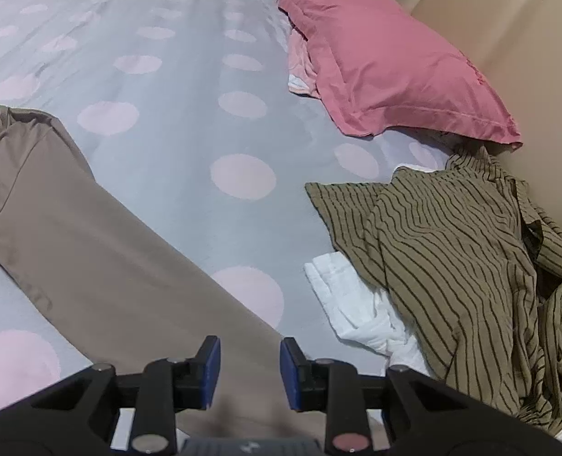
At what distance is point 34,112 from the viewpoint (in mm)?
296

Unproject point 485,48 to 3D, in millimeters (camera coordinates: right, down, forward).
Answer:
(540, -481, 687)

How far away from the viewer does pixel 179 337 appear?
235 mm

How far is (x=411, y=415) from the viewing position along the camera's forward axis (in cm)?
6.2

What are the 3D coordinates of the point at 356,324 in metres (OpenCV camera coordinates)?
(0.068, 0.085, 0.293)

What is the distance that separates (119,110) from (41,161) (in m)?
0.124

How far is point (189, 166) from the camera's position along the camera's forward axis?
13.72 inches

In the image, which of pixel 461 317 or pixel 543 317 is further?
pixel 543 317

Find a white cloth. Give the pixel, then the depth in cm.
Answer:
(352, 308), 30.3 cm

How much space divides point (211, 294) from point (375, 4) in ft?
2.707

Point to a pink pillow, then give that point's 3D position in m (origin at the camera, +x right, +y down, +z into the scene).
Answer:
[389,66], at (0.196, -0.289, 0.540)

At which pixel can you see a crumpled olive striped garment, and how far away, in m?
(463, 266), 0.300 m

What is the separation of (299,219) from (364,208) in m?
0.096

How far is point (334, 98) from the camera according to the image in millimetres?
550

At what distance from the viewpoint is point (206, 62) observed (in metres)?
0.515

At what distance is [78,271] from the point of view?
233 mm

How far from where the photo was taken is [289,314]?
28.5 centimetres

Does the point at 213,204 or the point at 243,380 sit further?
the point at 213,204

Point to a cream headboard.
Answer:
(531, 47)

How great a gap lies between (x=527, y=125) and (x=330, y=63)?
0.449 m
